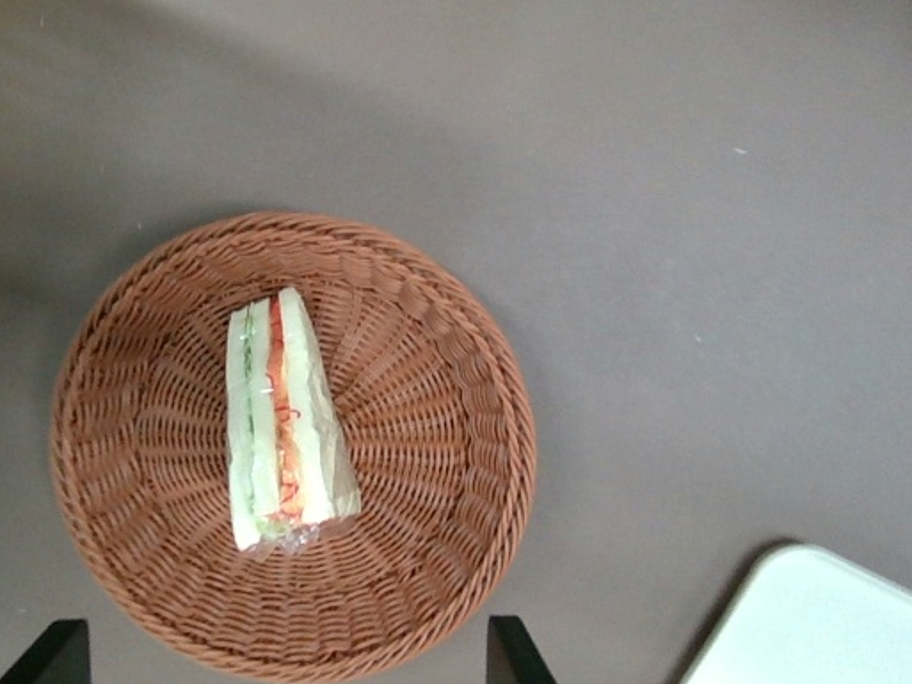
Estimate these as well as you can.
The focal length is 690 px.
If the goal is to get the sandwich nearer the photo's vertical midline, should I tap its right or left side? Left.
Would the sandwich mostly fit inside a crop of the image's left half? Yes.
